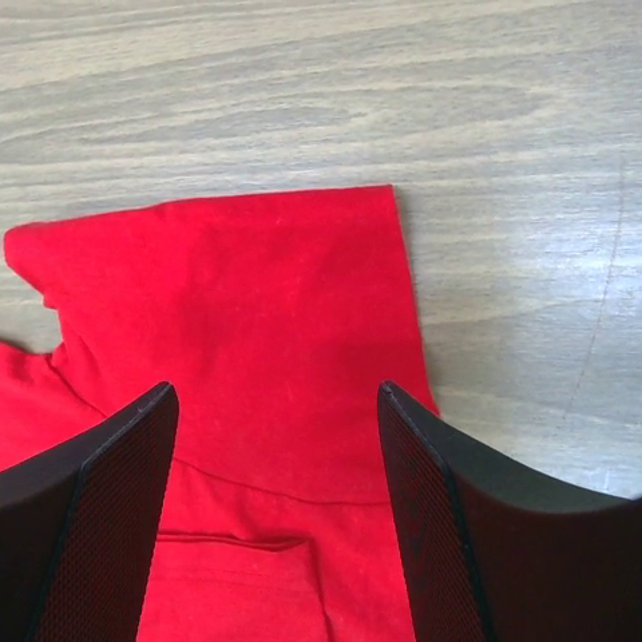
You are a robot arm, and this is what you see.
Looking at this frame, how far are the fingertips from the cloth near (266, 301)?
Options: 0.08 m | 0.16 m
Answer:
0.08 m
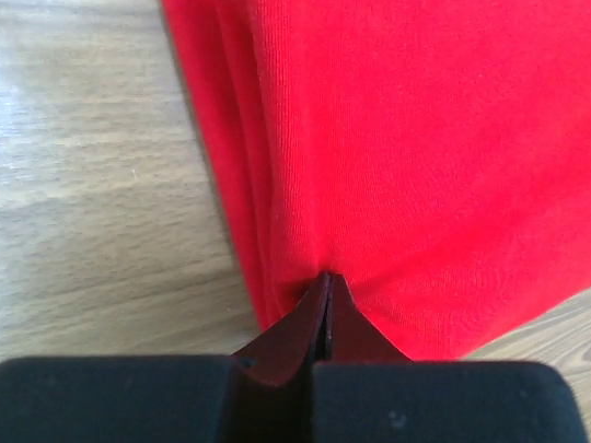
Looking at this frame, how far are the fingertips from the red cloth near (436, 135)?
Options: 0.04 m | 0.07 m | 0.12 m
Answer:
0.07 m
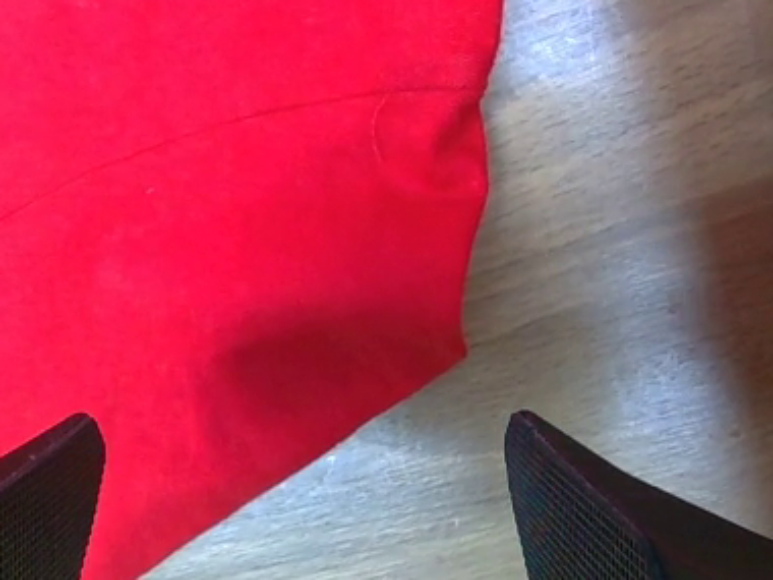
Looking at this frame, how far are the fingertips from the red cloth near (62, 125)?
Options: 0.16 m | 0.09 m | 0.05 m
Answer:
0.09 m
